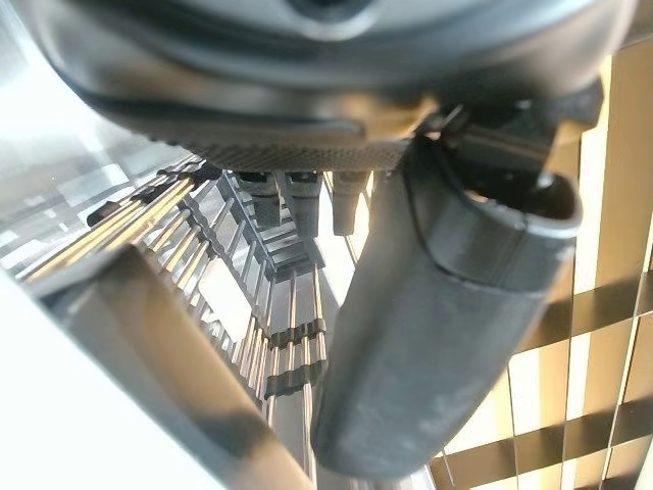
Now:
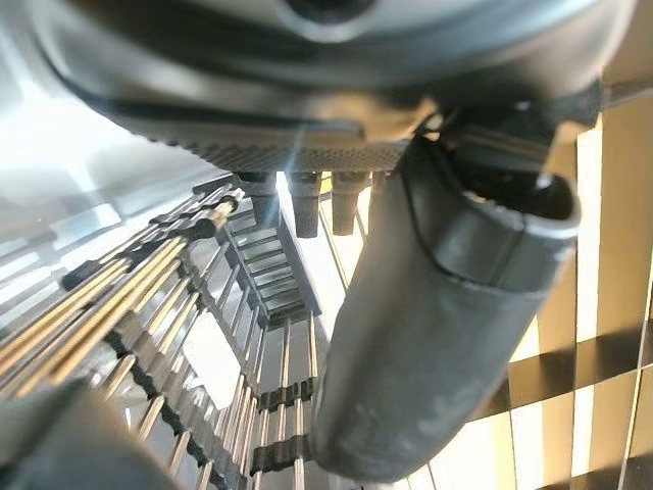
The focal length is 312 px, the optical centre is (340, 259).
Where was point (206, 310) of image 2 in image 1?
[217, 257]
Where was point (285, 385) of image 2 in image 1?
[293, 326]
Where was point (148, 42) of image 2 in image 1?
on the gripper
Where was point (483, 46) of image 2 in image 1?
on the gripper
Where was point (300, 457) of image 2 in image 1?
[308, 382]
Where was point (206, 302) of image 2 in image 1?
[216, 250]
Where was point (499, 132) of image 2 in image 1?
on the gripper
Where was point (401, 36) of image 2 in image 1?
on the gripper
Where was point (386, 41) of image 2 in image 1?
on the gripper
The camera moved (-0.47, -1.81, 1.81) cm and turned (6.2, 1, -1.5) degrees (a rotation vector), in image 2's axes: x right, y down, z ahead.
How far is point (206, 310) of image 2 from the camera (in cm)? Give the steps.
Match in image 1: (217, 257)
Lens distortion: small
With the camera's turn undone = (217, 257) rotated by (-6.2, -1, 1.5) degrees = (210, 288)
Shift in y = 288 - 310 = -22 px
Pixels from centre = 288 - 259 = 29 px
Depth = (focal length × move down - pixels from centre × move ahead) / shift = (312 × (-1.81) - 29 × 1.81) / (-22) = (-564.72 - 52.49) / (-22) = -617.21 / (-22) = 28.1 cm
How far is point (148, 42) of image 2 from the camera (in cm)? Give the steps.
Match in image 1: it moves with the camera, so can't triangulate
Depth by eye ≈ 4.3 cm
